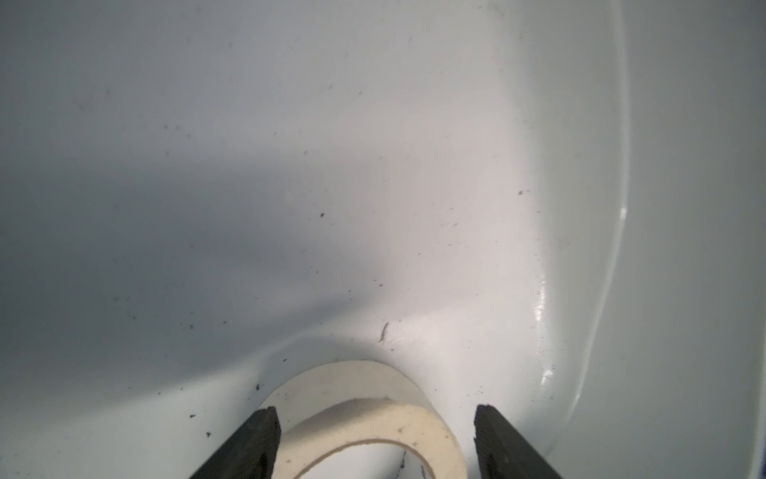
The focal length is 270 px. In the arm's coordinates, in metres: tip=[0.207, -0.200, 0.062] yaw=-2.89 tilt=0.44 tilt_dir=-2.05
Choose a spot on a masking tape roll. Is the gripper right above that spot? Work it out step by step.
Masking tape roll: pixel (349, 403)
Where the gripper would land: (351, 339)
Gap right in the picture: about -0.009 m
Gap up in the picture: about -0.009 m
Picture right, in the arm's axes = (cos(yaw), sin(yaw)) = (cos(-2.89), sin(-2.89)) = (-0.969, -0.249)
Picture up, in the arm's axes = (-sin(yaw), cos(yaw)) = (0.249, -0.969)
Move = gap right * picture right + gap up * picture up = -0.009 * (-0.969, -0.249) + (-0.009) * (0.249, -0.969) = (0.006, 0.011) m
Target = tip + move = (0.207, -0.200) + (0.006, 0.011) = (0.213, -0.189) m
Length of the move = sqrt(0.006^2 + 0.011^2) = 0.013 m
Lined up (within 0.02 m)? 0.013 < 0.02, so yes
